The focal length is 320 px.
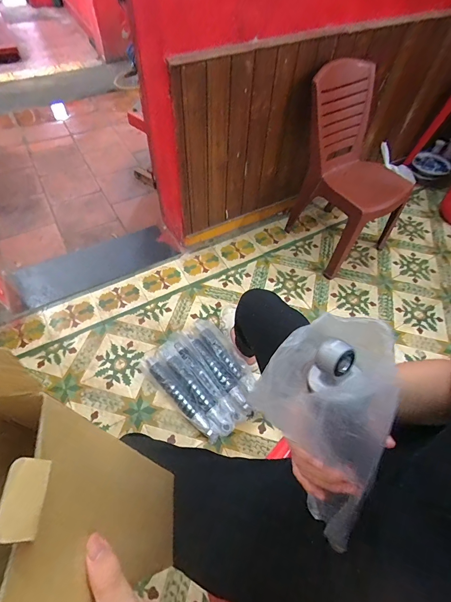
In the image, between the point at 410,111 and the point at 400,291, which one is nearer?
the point at 400,291

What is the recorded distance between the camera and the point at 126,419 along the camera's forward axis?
1.08 m

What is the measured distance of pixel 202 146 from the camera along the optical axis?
1.19 m

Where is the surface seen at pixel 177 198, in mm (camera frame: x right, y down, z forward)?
(-204, -437, 1355)

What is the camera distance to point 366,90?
3.908 ft

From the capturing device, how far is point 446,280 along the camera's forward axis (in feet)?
4.65

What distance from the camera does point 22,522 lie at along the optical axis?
0.15 m

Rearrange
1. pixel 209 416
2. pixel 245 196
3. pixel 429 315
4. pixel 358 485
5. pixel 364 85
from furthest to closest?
pixel 245 196 > pixel 429 315 > pixel 364 85 > pixel 209 416 > pixel 358 485

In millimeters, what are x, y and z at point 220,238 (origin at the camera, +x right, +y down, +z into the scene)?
(-22, -307, 1547)

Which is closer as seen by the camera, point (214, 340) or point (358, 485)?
point (358, 485)

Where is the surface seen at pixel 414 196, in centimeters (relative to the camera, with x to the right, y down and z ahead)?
(101.2, -55.8, 169.8)

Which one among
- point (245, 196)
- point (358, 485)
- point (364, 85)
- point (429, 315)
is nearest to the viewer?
point (358, 485)

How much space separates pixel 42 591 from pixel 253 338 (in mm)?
586

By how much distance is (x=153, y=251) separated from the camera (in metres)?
1.56

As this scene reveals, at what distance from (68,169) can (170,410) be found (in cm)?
166.5

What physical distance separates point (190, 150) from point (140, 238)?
1.799 ft

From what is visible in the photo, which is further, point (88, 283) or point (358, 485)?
point (88, 283)

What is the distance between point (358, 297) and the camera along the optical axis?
4.549 ft

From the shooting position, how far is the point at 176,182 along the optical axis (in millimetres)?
1289

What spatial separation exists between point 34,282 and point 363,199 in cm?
140.9

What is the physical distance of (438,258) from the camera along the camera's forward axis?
4.926 ft

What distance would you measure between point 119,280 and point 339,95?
115.8 cm

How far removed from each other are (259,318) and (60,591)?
58.3 cm
